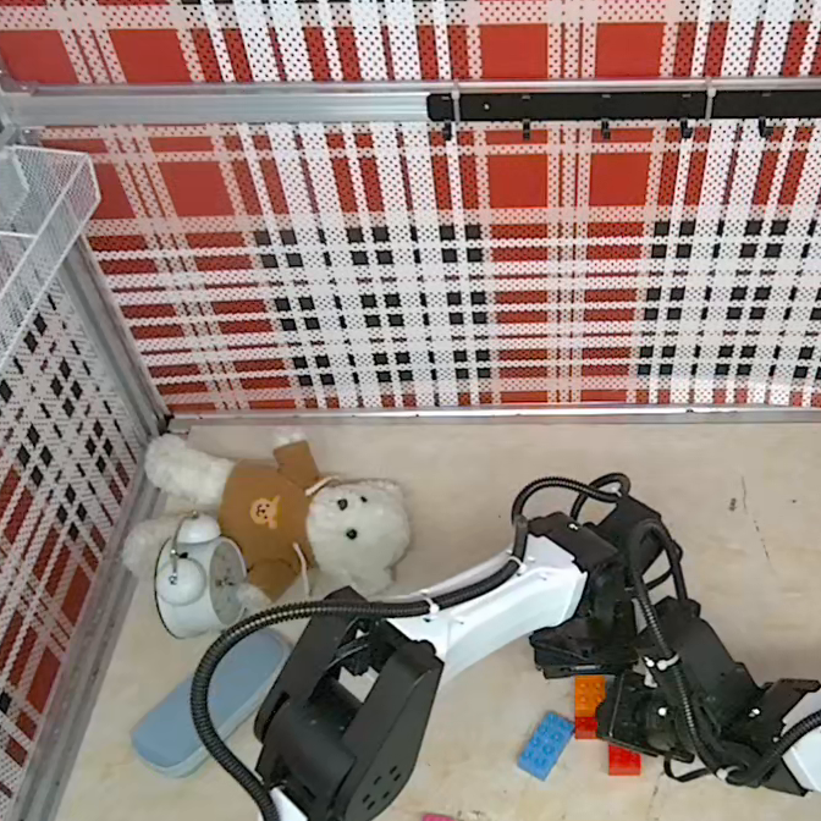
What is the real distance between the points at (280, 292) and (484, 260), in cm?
26.2
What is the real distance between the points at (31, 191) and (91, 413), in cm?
29.8
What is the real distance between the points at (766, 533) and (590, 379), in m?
0.339
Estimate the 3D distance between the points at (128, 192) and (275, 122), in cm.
20.2
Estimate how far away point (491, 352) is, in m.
1.222
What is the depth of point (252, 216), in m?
1.038
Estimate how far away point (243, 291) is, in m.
1.126
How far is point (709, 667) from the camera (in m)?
0.716
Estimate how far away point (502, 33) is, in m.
0.869
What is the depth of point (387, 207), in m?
1.033
